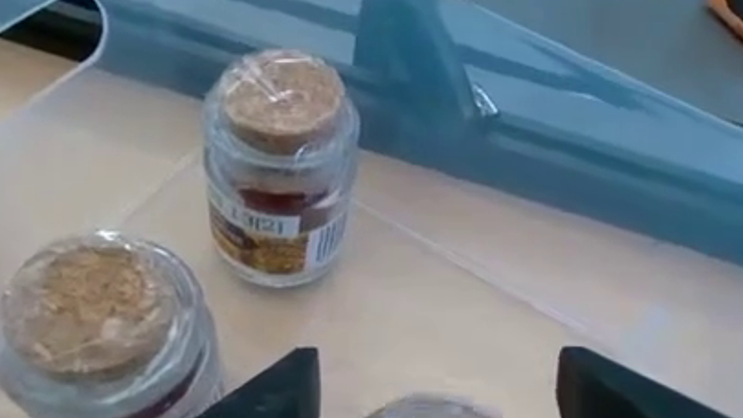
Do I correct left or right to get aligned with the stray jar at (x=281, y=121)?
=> left
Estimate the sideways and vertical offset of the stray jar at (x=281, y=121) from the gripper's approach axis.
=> left by 3.4 centimeters and up by 4.1 centimeters
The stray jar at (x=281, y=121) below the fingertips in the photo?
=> no
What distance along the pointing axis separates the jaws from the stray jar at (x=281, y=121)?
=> 4.3 centimeters
